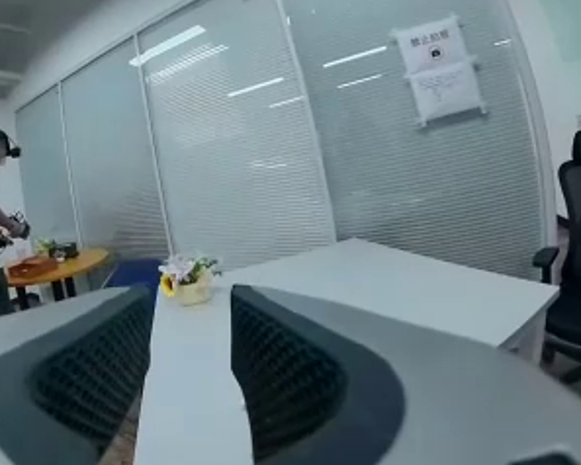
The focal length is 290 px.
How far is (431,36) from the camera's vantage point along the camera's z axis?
4.381 ft

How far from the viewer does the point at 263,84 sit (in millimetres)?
1616

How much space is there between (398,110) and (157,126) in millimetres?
1578

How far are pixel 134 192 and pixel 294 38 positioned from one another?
1643 mm

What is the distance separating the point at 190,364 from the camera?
0.735 meters

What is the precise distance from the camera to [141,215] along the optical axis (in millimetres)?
2127

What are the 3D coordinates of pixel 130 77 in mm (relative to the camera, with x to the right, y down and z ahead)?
(-1208, -1190, 1836)

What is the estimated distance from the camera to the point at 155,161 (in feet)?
6.396

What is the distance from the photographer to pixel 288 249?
73.21 inches

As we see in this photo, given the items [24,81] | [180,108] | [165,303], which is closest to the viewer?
[165,303]

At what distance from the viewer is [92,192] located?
2.240 m

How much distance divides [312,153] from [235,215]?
62.6 centimetres

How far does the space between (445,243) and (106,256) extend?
2267 millimetres

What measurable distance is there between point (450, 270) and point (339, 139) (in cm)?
88.4

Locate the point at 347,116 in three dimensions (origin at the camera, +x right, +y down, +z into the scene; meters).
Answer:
(0.329, -0.604, 1.563)

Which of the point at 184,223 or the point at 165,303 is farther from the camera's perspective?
the point at 184,223

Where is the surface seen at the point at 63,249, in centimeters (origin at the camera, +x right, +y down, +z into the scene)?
(-176.5, 23.8, 195.1)

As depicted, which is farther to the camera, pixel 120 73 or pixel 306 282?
pixel 120 73

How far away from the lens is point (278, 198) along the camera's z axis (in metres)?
1.789

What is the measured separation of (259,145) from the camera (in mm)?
1730

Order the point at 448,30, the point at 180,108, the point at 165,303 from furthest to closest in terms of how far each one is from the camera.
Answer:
the point at 180,108, the point at 448,30, the point at 165,303

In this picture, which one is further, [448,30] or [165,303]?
[448,30]

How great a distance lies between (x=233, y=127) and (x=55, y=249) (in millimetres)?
1758
